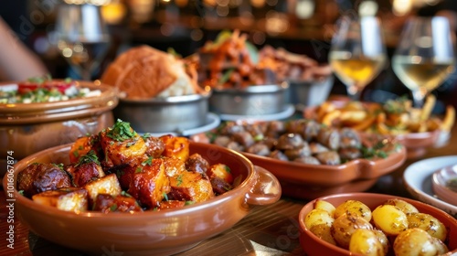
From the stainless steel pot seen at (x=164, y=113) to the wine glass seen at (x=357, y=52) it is 354 millimeters.
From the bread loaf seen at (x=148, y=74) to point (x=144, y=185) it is 357 millimeters.
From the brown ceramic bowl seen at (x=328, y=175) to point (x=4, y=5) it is 951 millimeters.
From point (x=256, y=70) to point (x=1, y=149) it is 466 millimeters.
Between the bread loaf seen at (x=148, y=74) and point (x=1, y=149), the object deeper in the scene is the bread loaf seen at (x=148, y=74).
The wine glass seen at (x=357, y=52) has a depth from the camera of 1124 millimeters.
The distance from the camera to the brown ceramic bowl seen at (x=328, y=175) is 758 millimeters.
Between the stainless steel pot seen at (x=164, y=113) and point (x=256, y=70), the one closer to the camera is the stainless steel pot seen at (x=164, y=113).
